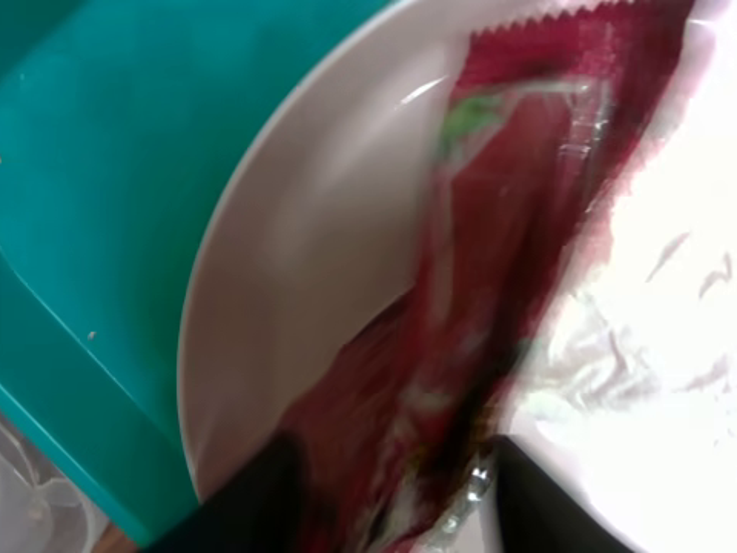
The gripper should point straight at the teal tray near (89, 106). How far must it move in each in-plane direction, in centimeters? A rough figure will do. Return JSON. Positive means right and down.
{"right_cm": -7, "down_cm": -6}
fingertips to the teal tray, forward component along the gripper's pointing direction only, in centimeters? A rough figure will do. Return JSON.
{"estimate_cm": 4}
